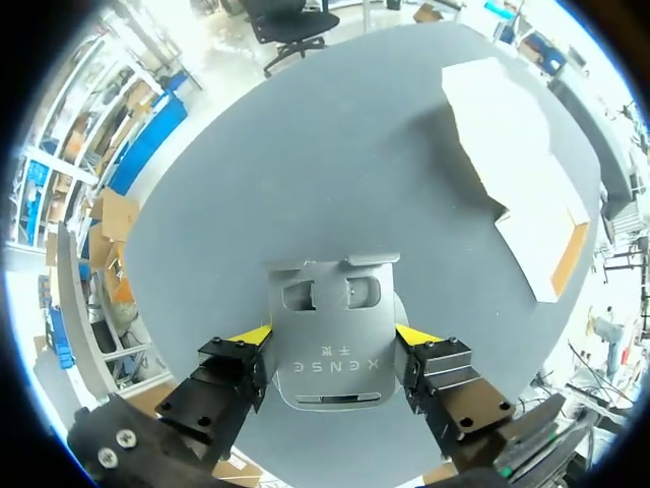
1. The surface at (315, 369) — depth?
9.9 centimetres
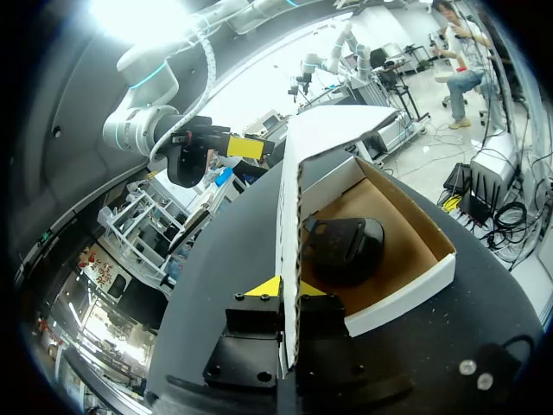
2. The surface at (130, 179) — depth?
309.6 centimetres
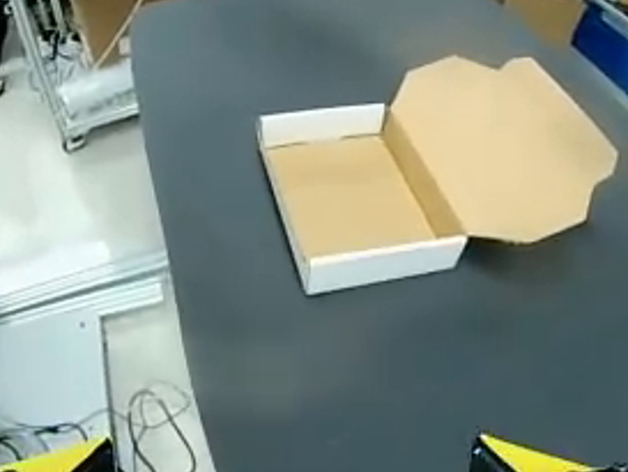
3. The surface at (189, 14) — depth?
76.1 centimetres
